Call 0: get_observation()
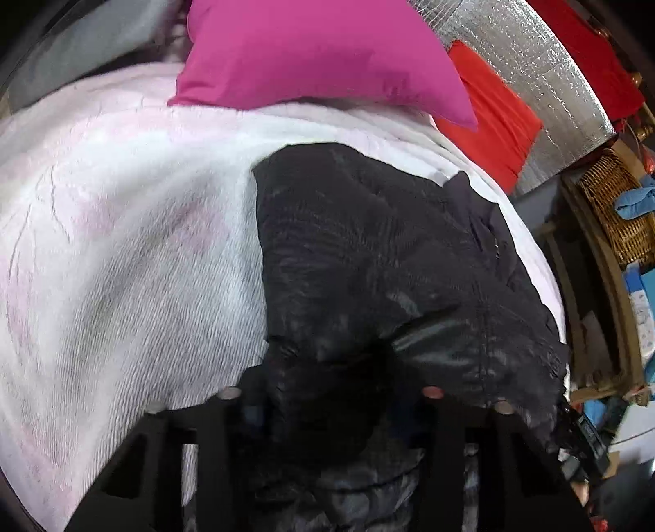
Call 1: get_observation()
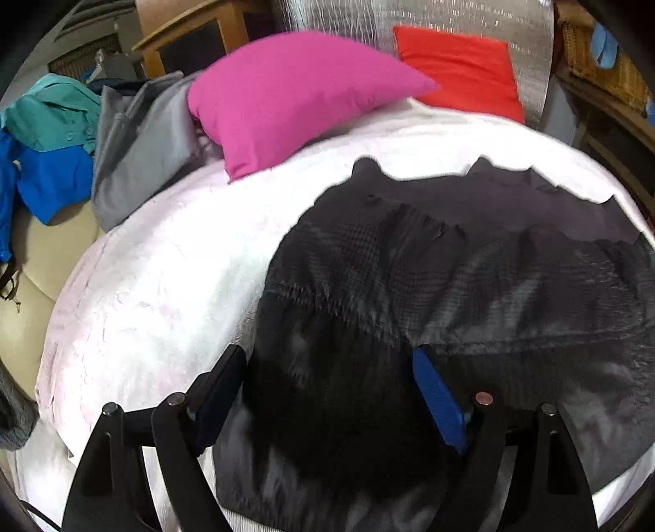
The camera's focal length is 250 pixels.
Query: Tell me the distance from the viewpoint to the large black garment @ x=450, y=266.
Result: 5.5 inches
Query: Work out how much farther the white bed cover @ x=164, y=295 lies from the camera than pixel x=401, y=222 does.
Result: 2.2 inches
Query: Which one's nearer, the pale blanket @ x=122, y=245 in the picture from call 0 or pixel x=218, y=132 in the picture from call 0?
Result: the pale blanket @ x=122, y=245 in the picture from call 0
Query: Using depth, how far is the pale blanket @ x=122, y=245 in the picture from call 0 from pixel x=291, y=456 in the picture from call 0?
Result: 5.4 inches
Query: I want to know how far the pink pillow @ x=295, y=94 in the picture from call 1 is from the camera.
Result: 11.3 inches
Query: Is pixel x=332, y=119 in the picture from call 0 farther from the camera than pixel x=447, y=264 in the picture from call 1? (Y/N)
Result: Y
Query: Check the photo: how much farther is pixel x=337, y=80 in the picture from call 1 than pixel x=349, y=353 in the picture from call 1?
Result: 6.8 inches
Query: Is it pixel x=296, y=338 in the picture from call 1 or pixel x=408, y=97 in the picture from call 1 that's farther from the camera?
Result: pixel x=408, y=97 in the picture from call 1
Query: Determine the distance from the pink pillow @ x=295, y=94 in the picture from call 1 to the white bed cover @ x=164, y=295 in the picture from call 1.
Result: 12.4 inches
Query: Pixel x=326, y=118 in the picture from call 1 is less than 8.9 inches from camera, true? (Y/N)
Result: N
